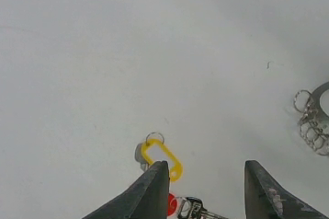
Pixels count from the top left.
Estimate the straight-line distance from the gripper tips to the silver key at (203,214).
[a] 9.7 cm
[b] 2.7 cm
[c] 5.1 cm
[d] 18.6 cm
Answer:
d
